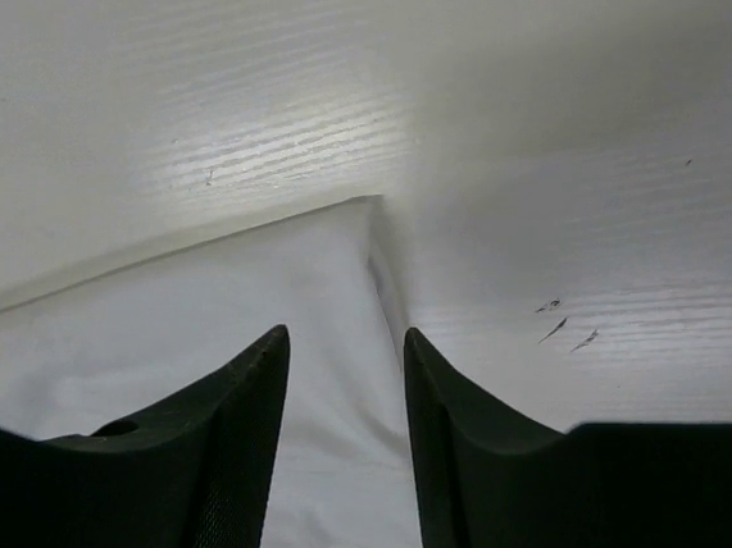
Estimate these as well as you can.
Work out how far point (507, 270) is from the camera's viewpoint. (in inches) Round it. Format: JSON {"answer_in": 8}
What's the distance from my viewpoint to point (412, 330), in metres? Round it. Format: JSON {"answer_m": 0.15}
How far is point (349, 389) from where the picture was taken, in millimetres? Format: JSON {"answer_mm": 246}
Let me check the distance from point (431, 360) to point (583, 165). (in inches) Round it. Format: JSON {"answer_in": 4}
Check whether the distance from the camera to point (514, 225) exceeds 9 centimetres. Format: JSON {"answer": true}
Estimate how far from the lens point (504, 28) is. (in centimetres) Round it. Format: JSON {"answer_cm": 17}
